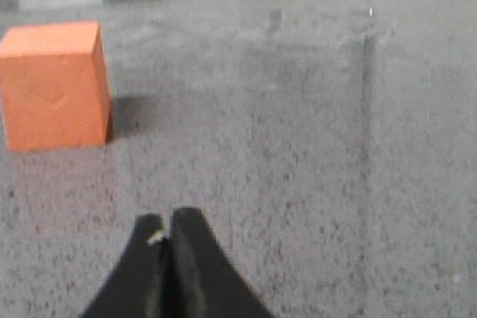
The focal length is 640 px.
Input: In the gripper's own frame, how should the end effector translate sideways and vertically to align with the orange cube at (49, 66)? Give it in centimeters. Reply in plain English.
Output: To center the orange cube at (49, 66) on the tool axis, the gripper moves 7.4 centimeters left and 5.3 centimeters down.
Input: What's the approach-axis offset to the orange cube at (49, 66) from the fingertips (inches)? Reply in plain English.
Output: Only counting the approach direction, the orange cube at (49, 66) is forward of the fingertip plane by 10.3 inches.
